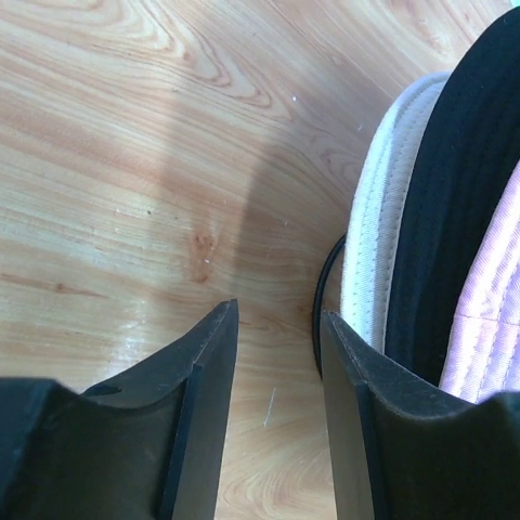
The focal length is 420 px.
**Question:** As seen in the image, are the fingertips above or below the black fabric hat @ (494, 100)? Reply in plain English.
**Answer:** In the image, the fingertips are below the black fabric hat @ (494, 100).

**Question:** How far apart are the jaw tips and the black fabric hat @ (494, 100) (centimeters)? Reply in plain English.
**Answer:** About 11.6 cm straight-line.

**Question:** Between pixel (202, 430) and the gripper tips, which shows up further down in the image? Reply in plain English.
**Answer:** Pixel (202, 430) is further down in the image.

